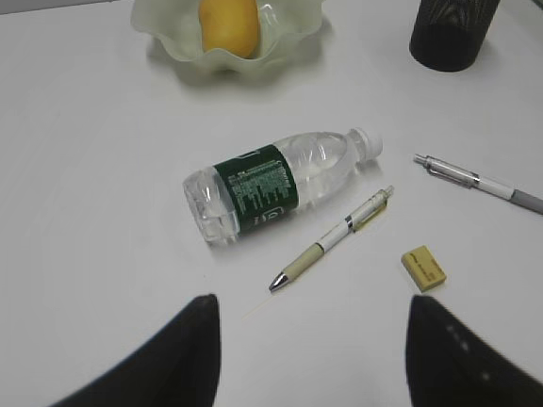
Width-wise, the bottle comes in at 57 mm.
The physical length of the bottle comes to roughly 177 mm.
The eraser seen at 419,263 has a width of 23 mm.
The actual length of the eraser seen at 419,263 is close to 33 mm.
